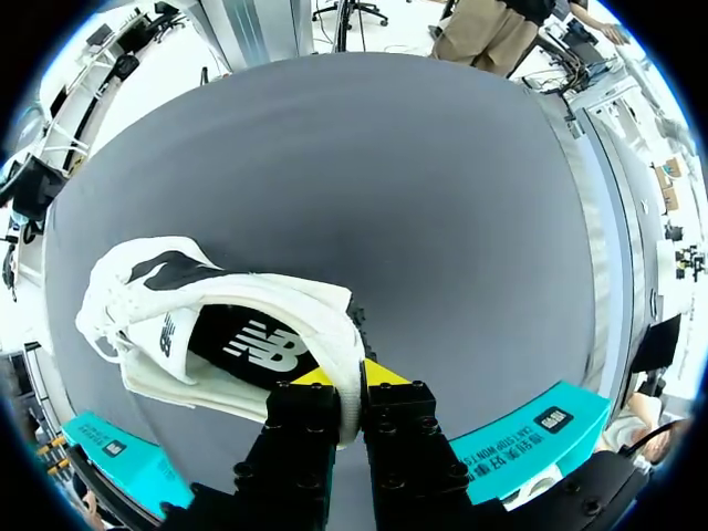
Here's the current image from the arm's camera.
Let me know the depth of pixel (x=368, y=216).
I'd estimate 263 mm.

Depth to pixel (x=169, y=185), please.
About 250 mm from the camera.

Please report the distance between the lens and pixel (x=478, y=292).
That's 267 mm.

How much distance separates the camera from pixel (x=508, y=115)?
It's 292 mm away.

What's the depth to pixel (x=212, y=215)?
That's 253 mm.

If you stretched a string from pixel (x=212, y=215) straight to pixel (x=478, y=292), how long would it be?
351 mm or so.

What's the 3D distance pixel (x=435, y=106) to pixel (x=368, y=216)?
It's about 222 mm.

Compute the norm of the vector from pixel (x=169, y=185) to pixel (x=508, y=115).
It's about 589 mm.

